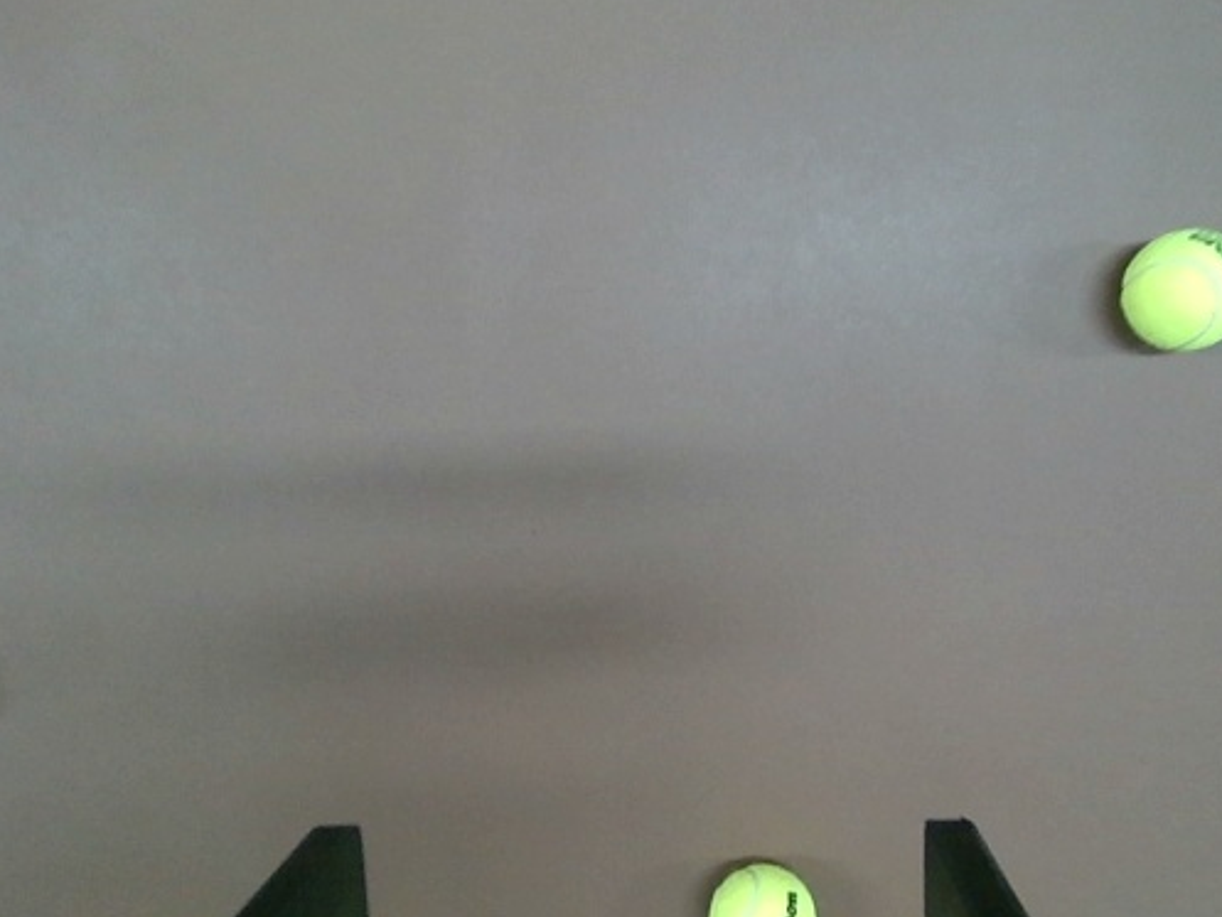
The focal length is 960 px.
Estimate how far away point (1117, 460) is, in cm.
58.3
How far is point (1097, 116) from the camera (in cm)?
54.8
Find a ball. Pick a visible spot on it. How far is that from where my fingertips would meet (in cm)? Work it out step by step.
Where the fingertips would meet: at (645, 837), depth ~ 16.4 cm
Ball: at (1186, 296), depth ~ 51.8 cm
Forward = object depth - fingertip depth = 51.8 - 16.4 = 35.4 cm
Right of the fingertips ~ 27.2 cm
Down from the fingertips ~ -16.6 cm
Straight-line distance = sqrt(forward**2 + right**2 + down**2) = sqrt(35.4**2 + 27.2**2 + (-16.6)**2) = 47.6 cm
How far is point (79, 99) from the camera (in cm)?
54.2
